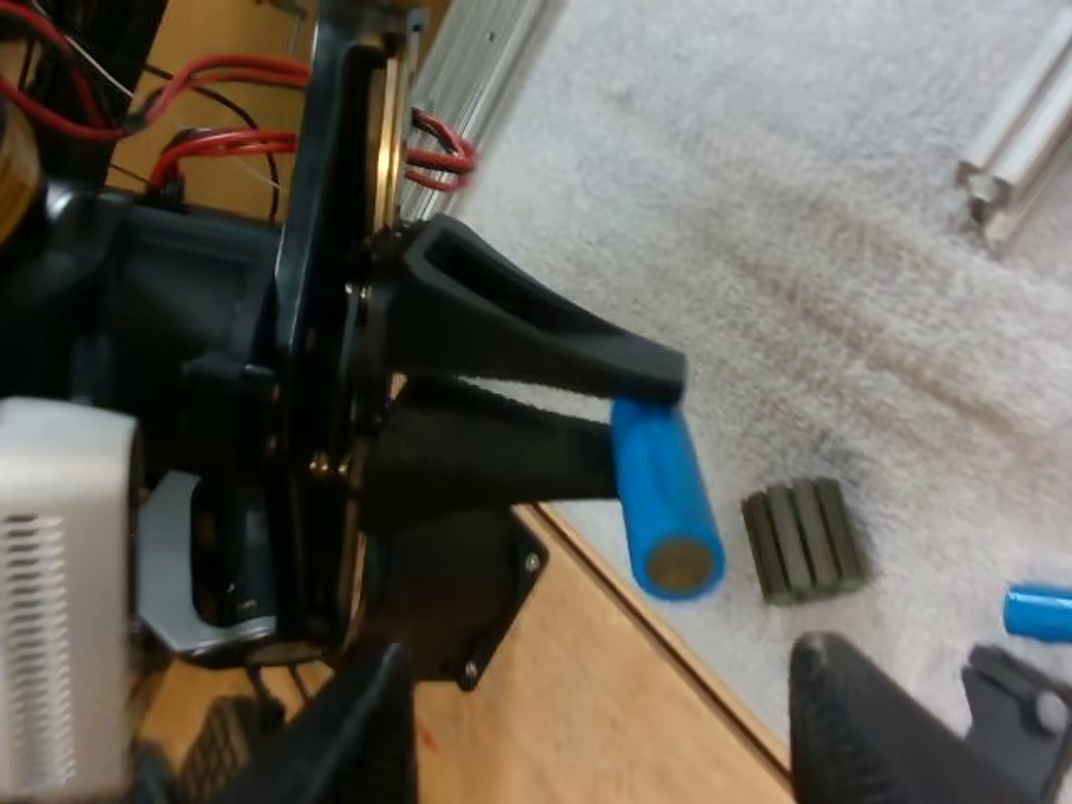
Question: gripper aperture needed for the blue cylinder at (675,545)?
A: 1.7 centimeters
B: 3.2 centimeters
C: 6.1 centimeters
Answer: A: 1.7 centimeters

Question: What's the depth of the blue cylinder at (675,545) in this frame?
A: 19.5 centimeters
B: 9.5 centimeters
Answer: A: 19.5 centimeters

